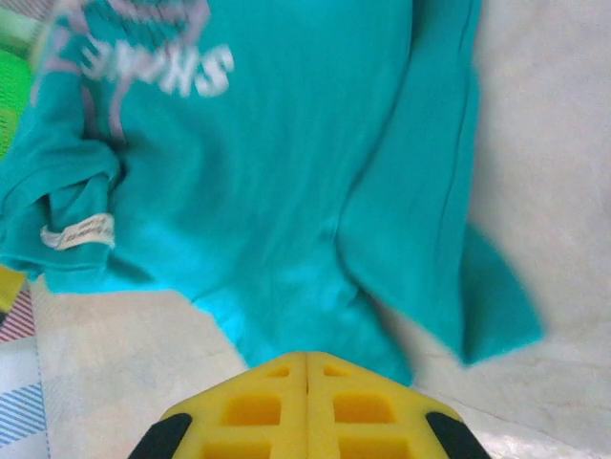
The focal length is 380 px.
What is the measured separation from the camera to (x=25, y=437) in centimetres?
67.1

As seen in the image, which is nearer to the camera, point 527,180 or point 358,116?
point 527,180

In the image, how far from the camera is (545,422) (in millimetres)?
149

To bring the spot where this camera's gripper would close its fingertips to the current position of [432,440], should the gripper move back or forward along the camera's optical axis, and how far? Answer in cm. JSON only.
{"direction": "back", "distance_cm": 3.7}

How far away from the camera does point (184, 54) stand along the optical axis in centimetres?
25.3

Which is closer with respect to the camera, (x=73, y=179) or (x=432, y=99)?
(x=432, y=99)

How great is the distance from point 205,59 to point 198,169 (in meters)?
0.078

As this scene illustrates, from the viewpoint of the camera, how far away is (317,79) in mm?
204

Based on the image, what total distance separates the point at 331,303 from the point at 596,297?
0.109 metres

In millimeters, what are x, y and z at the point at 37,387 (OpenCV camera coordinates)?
(-493, 294, 696)

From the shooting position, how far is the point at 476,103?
157 mm

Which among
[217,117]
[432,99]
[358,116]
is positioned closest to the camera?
[432,99]

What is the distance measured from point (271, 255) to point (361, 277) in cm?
5.2

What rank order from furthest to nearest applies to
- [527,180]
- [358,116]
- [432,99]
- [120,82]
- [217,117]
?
[120,82] → [217,117] → [358,116] → [432,99] → [527,180]

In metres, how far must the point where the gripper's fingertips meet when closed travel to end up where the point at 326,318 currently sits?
0.101

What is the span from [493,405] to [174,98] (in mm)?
251

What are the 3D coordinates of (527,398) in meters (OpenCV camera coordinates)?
(0.093, 0.069, 0.153)

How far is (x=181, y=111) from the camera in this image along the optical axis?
243 mm

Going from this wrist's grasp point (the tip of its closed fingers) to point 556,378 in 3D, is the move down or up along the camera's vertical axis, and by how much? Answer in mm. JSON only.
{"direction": "down", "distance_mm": 23}

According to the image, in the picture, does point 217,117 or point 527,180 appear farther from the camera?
point 217,117

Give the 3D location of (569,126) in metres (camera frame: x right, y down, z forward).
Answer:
(0.100, -0.039, 0.138)

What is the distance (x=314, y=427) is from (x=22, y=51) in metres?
0.770

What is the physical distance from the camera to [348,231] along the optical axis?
0.615 feet

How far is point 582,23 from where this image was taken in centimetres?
13.4

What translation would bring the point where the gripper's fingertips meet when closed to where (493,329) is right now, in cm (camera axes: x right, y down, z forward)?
(7.8, 0.6, 6.1)

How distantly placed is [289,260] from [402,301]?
2.48 inches

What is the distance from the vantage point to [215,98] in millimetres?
236
